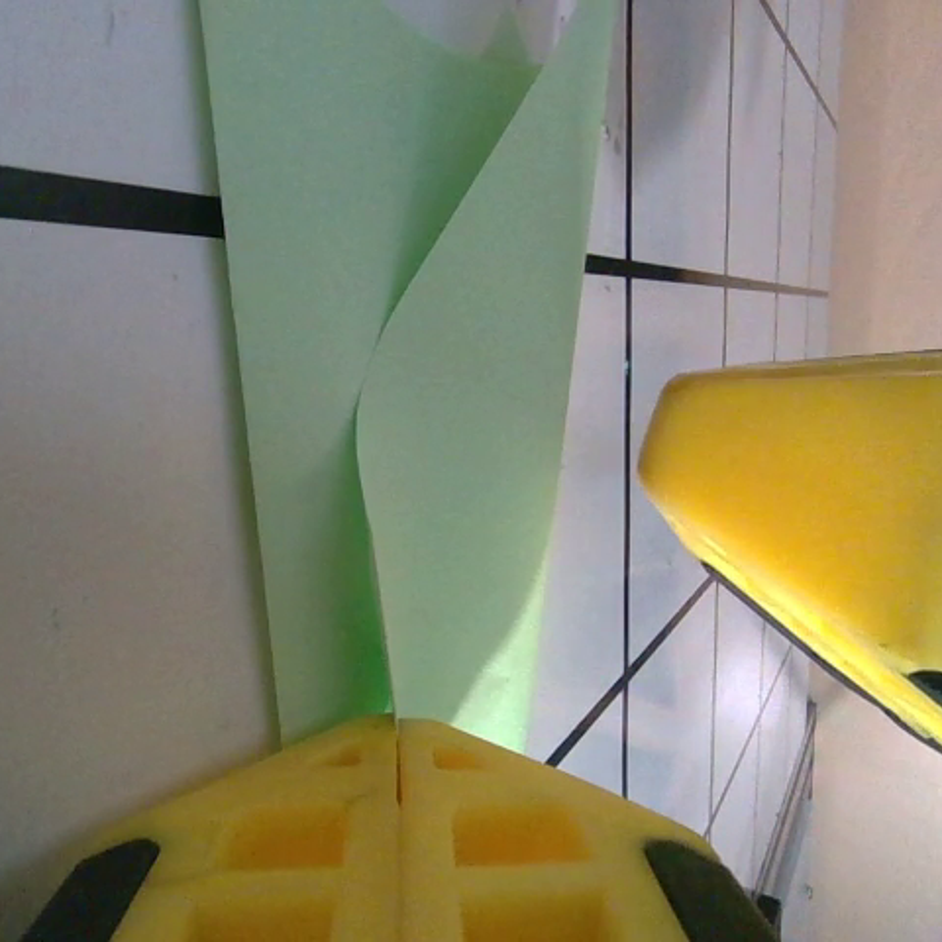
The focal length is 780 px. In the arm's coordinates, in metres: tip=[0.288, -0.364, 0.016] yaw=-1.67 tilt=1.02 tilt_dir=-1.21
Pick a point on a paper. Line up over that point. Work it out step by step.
Paper: at (430, 393)
Where the gripper would land: (332, 741)
Offset right in the image ≈ 0.019 m
Offset up in the image ≈ 0.045 m
Image right, in the arm's axes = (cos(yaw), sin(yaw)) = (cos(-1.67), sin(-1.67)) = (-0.099, -0.995)
Image up, in the arm's axes = (-sin(yaw), cos(yaw)) = (0.995, -0.099)
Move = offset right × image right + offset up × image up = 0.019 × (-0.099, -0.995) + 0.045 × (0.995, -0.099) = (0.043, -0.023) m
New position = tip + move = (0.288, -0.364) + (0.043, -0.023) = (0.331, -0.387) m
Length of the move = √(0.043² + (-0.023)²) = 0.049 m
Already lined up (within 0.02 m)? 0.049 ≥ 0.02, so no
